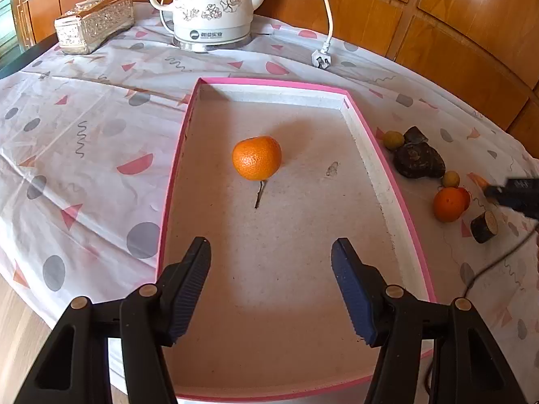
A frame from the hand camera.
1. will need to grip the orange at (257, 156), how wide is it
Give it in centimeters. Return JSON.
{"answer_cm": 4.0}
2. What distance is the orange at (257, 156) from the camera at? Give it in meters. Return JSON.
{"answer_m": 0.194}
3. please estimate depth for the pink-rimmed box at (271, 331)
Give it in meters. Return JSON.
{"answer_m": 0.142}
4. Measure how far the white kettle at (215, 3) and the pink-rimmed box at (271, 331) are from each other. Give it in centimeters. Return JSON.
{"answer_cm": 42.7}
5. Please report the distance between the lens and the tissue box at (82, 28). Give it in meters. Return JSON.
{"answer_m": 0.321}
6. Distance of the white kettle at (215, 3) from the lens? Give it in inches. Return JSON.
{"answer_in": 12.5}
